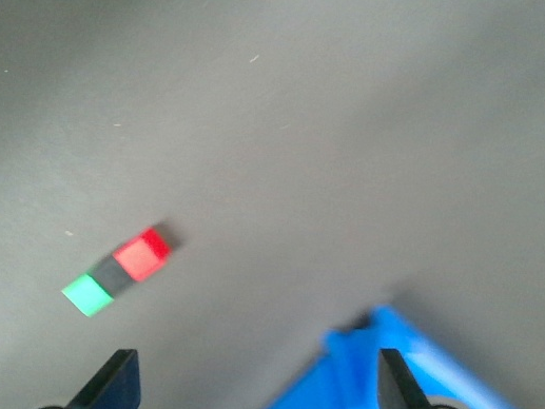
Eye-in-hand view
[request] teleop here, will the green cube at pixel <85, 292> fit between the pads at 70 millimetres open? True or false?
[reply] True
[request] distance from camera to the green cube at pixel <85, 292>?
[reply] 40.2 centimetres
